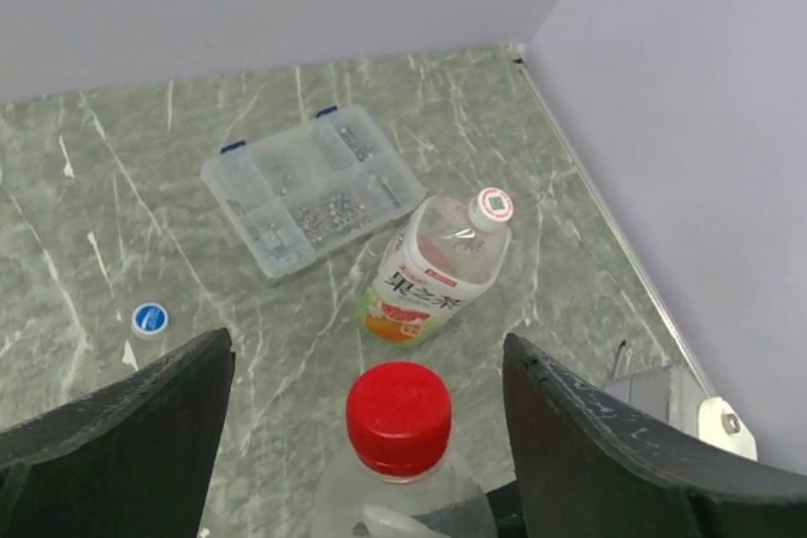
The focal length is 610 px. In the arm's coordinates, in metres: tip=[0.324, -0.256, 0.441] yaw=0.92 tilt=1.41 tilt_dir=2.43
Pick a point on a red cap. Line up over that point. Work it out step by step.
Red cap: at (399, 401)
Where the gripper would land: (192, 533)
Offset right in the picture ≈ 0.022 m
Offset up in the picture ≈ -0.002 m
Picture right, in the arm's axes = (cos(yaw), sin(yaw)) = (cos(0.92), sin(0.92)) = (0.606, 0.796)
Picture up, in the arm's axes = (-sin(yaw), cos(yaw)) = (-0.796, 0.606)
Move = offset right × picture right + offset up × picture up = 0.022 × (0.606, 0.796) + (-0.002) × (-0.796, 0.606) = (0.015, 0.016) m
New position = tip + move = (0.324, -0.256) + (0.015, 0.016) = (0.339, -0.240) m
Length of the move = √(0.015² + 0.016²) = 0.022 m
Lined up before moving (within 0.02 m)? 0.022 ≥ 0.02, so no
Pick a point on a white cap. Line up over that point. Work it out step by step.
White cap: at (491, 207)
Where the gripper would land: (192, 533)
Offset right in the picture ≈ 0.154 m
Offset up in the picture ≈ 0.206 m
Picture right, in the arm's axes = (cos(yaw), sin(yaw)) = (cos(0.92), sin(0.92)) = (0.606, 0.796)
Picture up, in the arm's axes = (-sin(yaw), cos(yaw)) = (-0.796, 0.606)
Move = offset right × picture right + offset up × picture up = 0.154 × (0.606, 0.796) + 0.206 × (-0.796, 0.606) = (-0.071, 0.247) m
New position = tip + move = (0.324, -0.256) + (-0.071, 0.247) = (0.253, -0.009) m
Length of the move = √((-0.071)² + 0.247²) = 0.257 m
Lined up before moving (within 0.02 m)? 0.257 ≥ 0.02, so no
